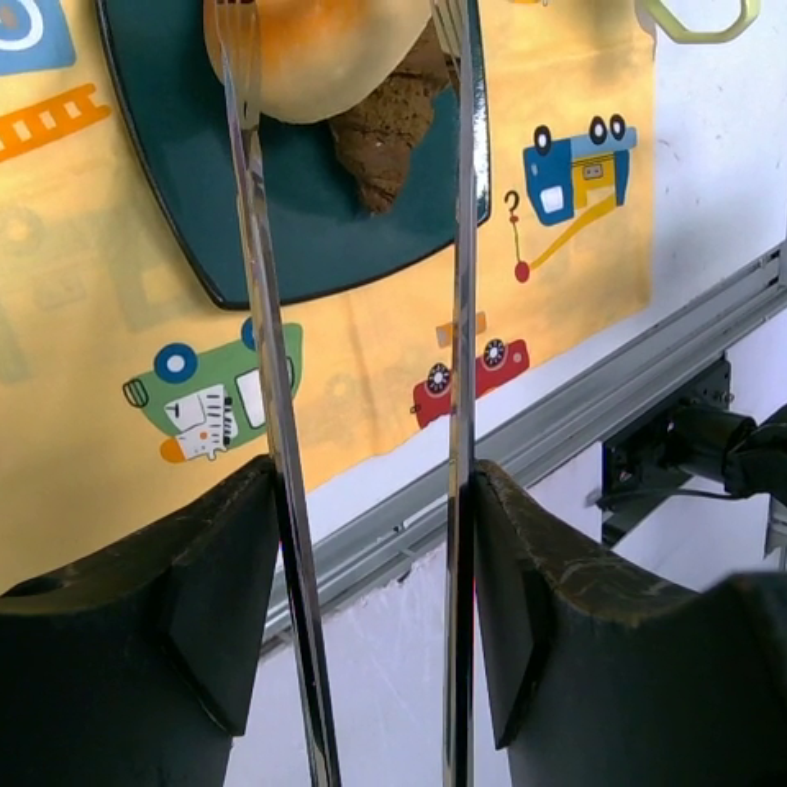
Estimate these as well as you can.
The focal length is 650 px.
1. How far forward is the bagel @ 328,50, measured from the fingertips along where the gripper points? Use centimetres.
About 14.4 cm along the axis.
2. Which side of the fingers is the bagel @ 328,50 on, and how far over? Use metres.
About 0.019 m left.
